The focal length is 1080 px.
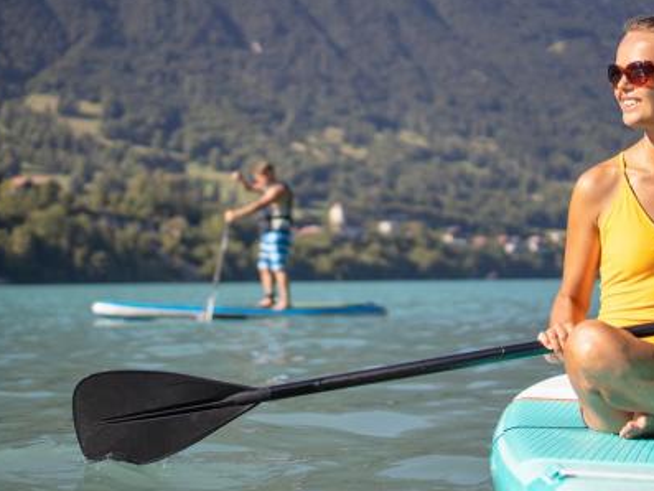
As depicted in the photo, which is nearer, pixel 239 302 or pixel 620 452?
pixel 620 452

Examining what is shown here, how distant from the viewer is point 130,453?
4.77 meters

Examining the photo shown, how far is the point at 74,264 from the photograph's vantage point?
7669 cm

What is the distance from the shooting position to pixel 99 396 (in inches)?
189

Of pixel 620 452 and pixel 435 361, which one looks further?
pixel 435 361

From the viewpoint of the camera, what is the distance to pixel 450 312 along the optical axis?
930 inches

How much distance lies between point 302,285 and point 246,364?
70.0 meters

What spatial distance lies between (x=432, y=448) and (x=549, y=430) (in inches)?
54.0

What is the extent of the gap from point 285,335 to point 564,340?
966 cm

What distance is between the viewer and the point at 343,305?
18107 mm

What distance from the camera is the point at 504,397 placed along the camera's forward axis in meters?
7.46

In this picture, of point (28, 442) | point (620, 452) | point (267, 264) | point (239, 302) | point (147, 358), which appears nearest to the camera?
point (620, 452)

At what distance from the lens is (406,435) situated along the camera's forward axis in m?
5.88

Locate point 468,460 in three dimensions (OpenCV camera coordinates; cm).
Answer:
(67, 102, 508)

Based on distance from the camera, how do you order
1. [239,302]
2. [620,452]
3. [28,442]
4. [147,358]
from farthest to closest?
[239,302]
[147,358]
[28,442]
[620,452]

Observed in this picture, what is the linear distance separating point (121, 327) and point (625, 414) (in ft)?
42.6

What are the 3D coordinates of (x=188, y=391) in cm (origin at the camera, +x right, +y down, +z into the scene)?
(-64, 67, 494)

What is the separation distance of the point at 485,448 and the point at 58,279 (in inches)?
2875

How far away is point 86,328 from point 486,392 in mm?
9546

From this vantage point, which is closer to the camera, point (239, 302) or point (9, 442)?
point (9, 442)

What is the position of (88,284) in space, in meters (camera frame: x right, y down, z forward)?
(-17.15, 2.78, 76.91)

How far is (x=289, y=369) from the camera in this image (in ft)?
30.0

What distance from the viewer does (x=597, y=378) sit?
12.3ft
